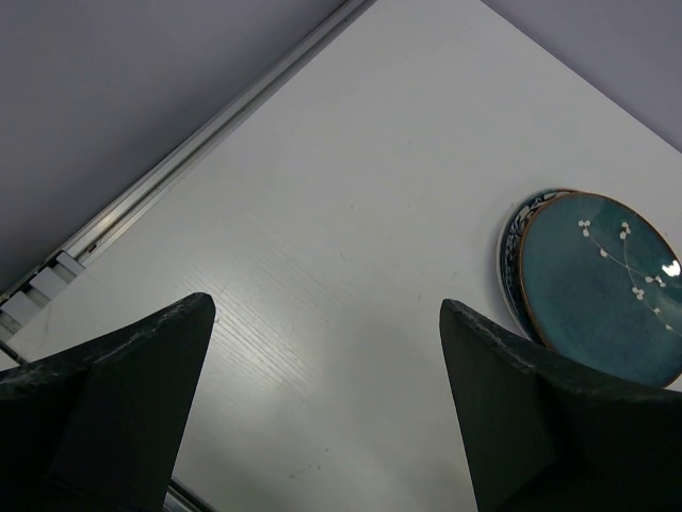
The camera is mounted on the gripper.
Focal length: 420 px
[INFO] the small blue-patterned plate near x=600, y=274 horizontal side vs hand: right
[INFO] depth reading for the small blue-patterned plate near x=600, y=274 (millimetres): 454
